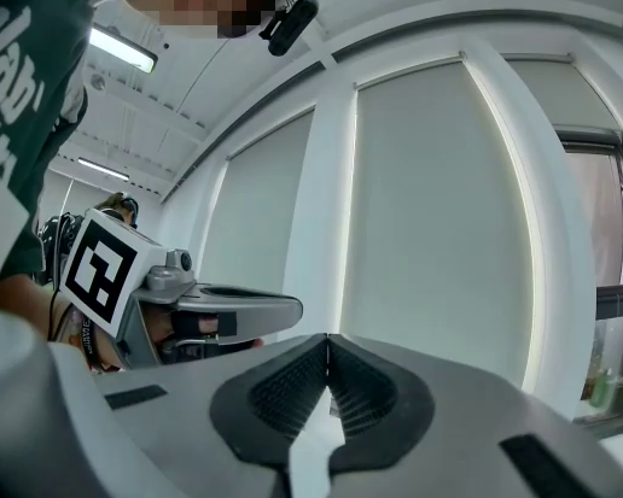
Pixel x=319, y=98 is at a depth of 1.003 m.
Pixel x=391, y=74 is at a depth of 0.846 m.
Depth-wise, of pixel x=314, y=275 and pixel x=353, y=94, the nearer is pixel x=314, y=275.
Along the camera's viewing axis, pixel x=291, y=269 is 0.799 m out.
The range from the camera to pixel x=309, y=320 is 0.684 m.
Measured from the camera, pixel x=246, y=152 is 1.709 m away.
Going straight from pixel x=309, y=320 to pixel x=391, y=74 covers 1.526 m.
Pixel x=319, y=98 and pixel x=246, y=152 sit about 0.999 m from each other.
